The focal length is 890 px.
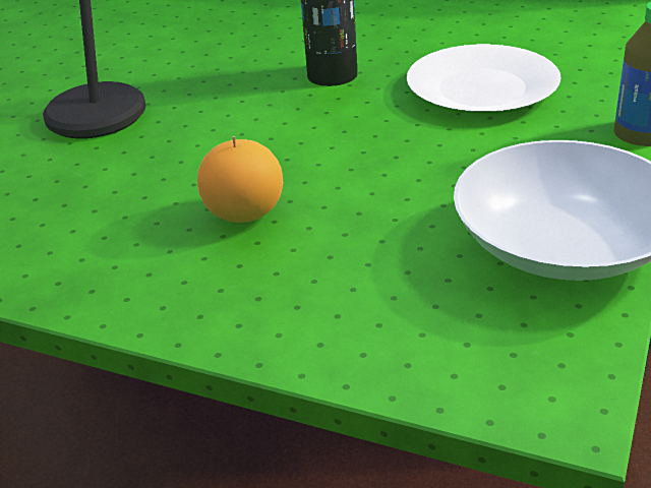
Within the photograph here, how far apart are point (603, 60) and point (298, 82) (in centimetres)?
35.7

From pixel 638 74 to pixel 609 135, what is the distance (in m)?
0.077

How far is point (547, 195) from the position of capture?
795 mm

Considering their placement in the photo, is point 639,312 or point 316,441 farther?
point 316,441

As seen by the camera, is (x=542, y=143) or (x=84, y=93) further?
(x=84, y=93)

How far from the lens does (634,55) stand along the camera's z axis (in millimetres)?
830

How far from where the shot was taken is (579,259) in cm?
72.6

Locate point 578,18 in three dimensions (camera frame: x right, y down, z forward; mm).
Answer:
(324, -289, 1134)

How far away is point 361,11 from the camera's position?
120.3cm

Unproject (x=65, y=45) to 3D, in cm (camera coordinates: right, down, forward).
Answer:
(-34.6, -26.5, 117.9)

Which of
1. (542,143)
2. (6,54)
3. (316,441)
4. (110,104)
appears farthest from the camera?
(316,441)

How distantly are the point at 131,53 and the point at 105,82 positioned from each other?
12.4 cm

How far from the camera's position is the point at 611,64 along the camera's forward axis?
102.1 cm

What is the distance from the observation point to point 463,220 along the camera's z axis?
709 mm

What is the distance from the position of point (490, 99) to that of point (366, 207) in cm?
24.0

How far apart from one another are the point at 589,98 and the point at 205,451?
113.3 centimetres

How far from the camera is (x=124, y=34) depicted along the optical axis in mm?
1196

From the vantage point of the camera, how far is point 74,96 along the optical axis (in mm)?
1009

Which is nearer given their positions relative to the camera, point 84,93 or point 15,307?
point 15,307

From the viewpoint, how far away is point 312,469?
5.665 ft

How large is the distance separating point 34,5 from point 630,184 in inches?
36.62

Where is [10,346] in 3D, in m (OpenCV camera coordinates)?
(-0.741, 0.241, 2.083)

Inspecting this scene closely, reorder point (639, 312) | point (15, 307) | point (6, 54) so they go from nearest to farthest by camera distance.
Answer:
point (639, 312) < point (15, 307) < point (6, 54)
